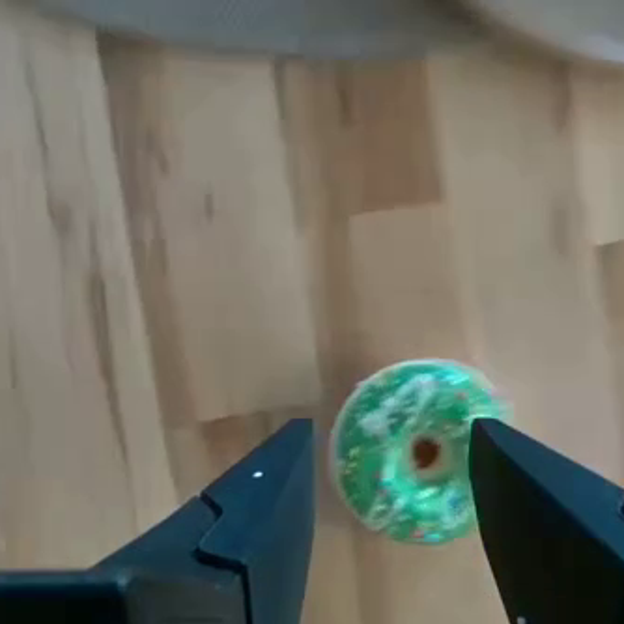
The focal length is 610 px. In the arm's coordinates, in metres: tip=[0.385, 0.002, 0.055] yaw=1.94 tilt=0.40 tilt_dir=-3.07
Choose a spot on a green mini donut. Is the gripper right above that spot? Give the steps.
Green mini donut: pixel (411, 410)
Going straight down, the gripper lands at: (362, 416)
Error right in the picture ≈ 0.012 m
Error up in the picture ≈ 0.002 m
Picture right, in the arm's axes = (cos(yaw), sin(yaw)) = (cos(1.94), sin(1.94)) = (-0.361, 0.933)
Picture up, in the arm's axes = (-sin(yaw), cos(yaw)) = (-0.933, -0.361)
Move = error right · picture right + error up · picture up = 0.012 · (-0.361, 0.933) + 0.002 · (-0.933, -0.361) = (-0.006, 0.010) m
Target = tip + move = (0.385, 0.002) + (-0.006, 0.010) = (0.379, 0.012) m
Distance to move = √((-0.006)² + 0.010²) = 0.012 m
Lined up (within 0.02 m)? 0.012 < 0.02, so yes
